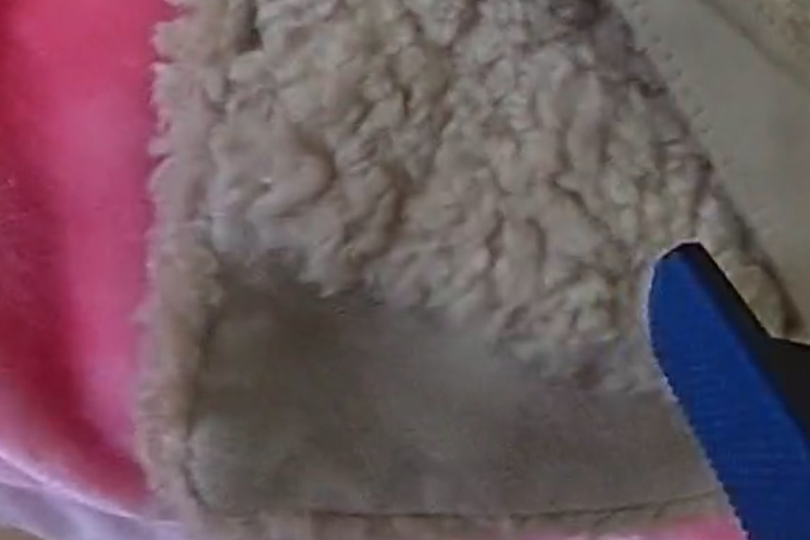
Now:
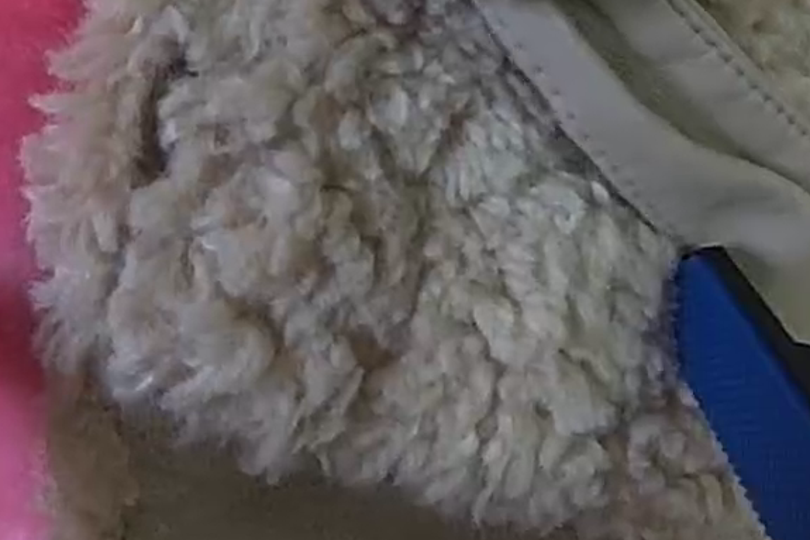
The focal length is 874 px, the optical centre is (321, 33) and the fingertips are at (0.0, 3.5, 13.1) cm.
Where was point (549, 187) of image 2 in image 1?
[545, 53]
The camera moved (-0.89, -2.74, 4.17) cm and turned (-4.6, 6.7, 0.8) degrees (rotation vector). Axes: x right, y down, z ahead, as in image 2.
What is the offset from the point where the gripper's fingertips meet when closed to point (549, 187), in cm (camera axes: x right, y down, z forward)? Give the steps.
Match in image 1: (545, 53)
Lens distortion: small
With the camera's turn undone = (545, 53) rotated by (4.6, -6.7, -0.8) degrees = (439, -19)
Parallax in y = -19 − 187 = -206 px
Pixels from centre = -19 − 33 = -52 px
Depth = (focal length × move down − pixels from centre × move ahead) ÷ parallax = (874 × (-2.74) − (-52) × 4.17) ÷ (-206) = (-2394.76 − (-216.84)) ÷ (-206) = -2177.92 ÷ (-206) = 10.6 cm
Right of the camera = (x − centre x) × depth ÷ focal length = (549 − 321) × 10.6 ÷ 874 = 2.8 cm
Down from the camera = (y − centre y) × depth ÷ focal length = (187 − 33) × 10.6 ÷ 874 = 1.9 cm
Offset = (right, down, depth) − fingertips = (2.8, 1.9, 10.6) − (0.0, 3.5, 13.1) = (2.8, -1.6, -2.5) cm
Between the fingers? no
